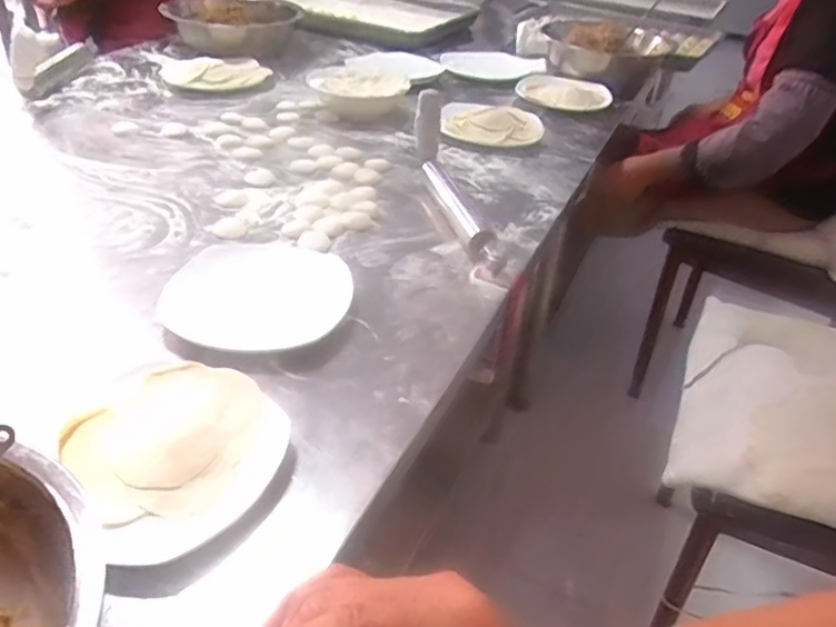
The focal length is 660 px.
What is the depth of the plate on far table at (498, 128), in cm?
108.6
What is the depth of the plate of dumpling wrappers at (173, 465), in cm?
50.5
